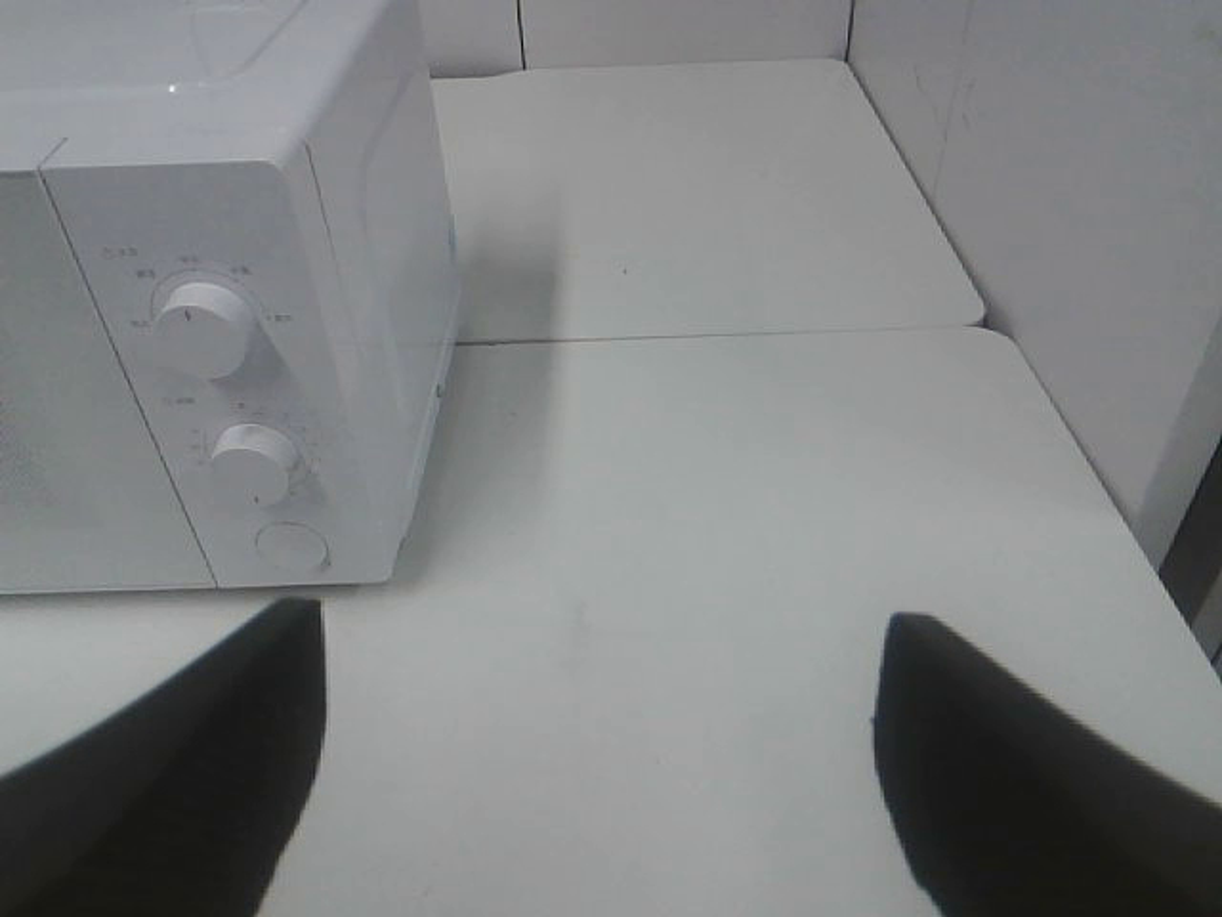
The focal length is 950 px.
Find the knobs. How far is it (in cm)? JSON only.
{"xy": [201, 325], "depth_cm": 38.7}
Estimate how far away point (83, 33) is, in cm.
48.9
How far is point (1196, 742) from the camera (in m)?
0.432
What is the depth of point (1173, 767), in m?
0.423
